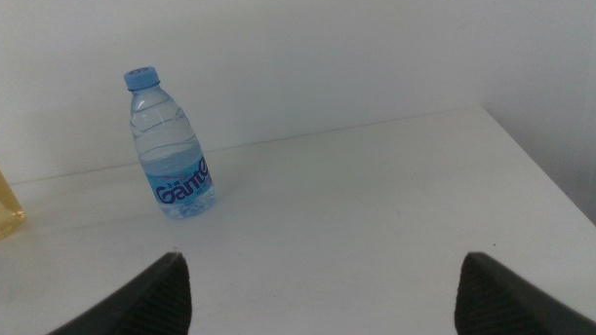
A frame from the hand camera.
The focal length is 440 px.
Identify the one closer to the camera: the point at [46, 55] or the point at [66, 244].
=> the point at [66, 244]
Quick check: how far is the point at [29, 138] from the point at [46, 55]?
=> 13.5 cm
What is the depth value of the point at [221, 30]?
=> 57.5 cm
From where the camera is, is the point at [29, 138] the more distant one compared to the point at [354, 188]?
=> yep
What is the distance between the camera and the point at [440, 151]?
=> 53.6 cm
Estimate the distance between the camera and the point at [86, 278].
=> 43.2 cm
